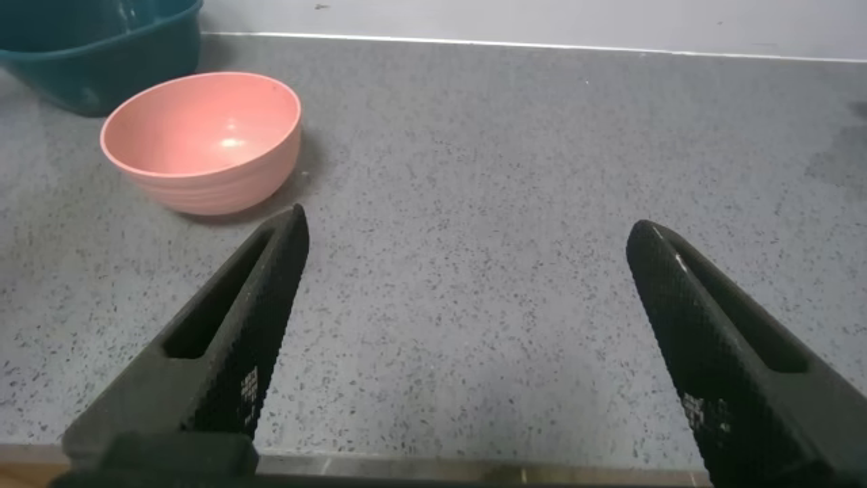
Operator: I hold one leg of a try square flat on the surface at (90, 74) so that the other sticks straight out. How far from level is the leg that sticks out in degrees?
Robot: 20 deg
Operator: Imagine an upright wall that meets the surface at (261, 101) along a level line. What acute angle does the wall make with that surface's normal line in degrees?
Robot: 66 deg
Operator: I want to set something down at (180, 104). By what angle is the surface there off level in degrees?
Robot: 71 deg
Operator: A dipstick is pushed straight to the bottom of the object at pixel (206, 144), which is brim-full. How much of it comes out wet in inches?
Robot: 2.4 inches
